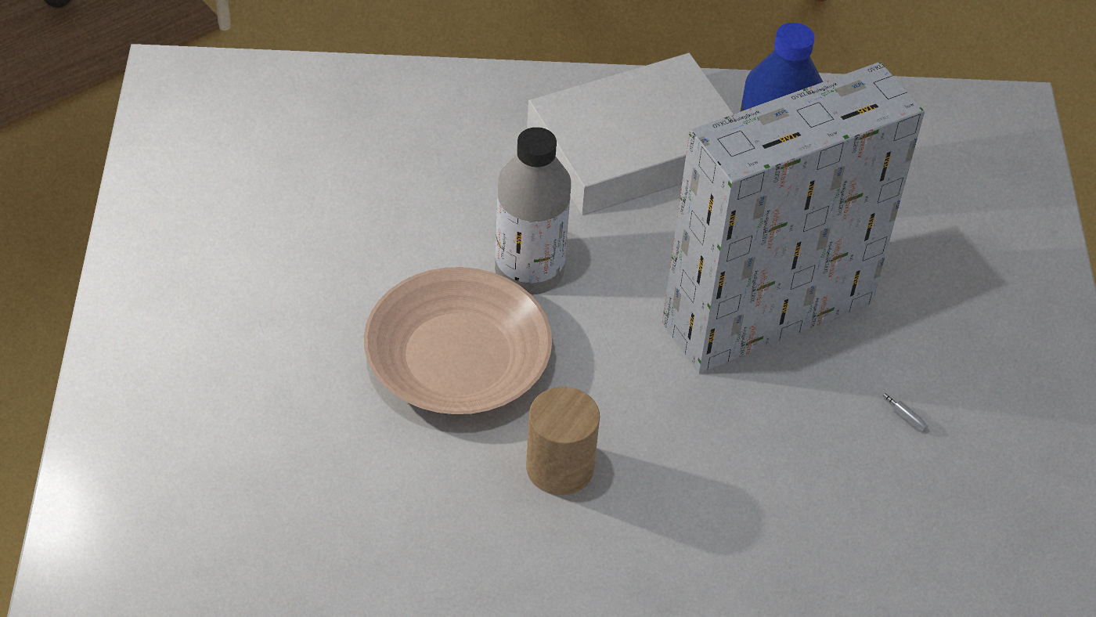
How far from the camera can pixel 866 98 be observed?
1.429 m

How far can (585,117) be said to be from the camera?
5.468ft

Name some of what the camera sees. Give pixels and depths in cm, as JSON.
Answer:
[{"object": "plate", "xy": [457, 340], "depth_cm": 154.5}, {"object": "bottle", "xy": [533, 214], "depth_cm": 150.9}]

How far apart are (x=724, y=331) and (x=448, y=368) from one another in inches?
8.57

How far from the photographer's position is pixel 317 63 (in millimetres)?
1744

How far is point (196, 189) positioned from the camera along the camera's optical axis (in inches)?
64.60

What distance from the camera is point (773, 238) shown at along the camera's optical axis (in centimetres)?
144.8

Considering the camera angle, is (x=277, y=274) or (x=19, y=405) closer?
(x=277, y=274)

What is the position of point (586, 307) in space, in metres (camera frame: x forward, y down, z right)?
(1.578, -0.001, 0.031)

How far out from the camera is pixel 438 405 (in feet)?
4.879

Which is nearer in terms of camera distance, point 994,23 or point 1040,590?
point 1040,590

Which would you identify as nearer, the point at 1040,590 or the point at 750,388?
the point at 1040,590

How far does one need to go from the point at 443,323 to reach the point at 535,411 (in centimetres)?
16.2

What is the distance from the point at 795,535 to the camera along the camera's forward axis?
4.750 ft

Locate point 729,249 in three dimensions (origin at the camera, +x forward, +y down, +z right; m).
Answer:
(1.430, -0.043, 0.133)

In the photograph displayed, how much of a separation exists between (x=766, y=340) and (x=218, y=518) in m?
0.453

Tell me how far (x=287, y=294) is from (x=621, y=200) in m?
0.295

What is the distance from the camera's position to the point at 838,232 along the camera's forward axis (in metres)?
1.487
